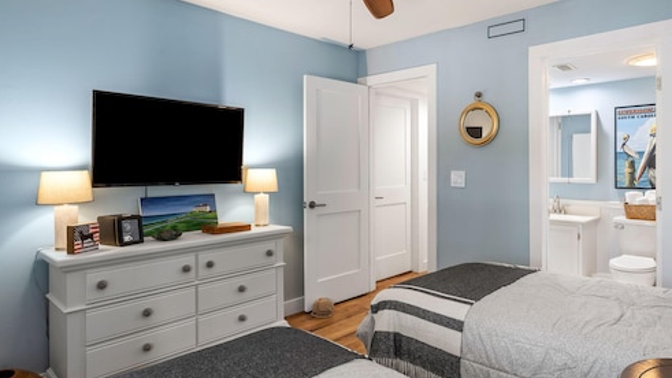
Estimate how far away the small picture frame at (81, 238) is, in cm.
230.1
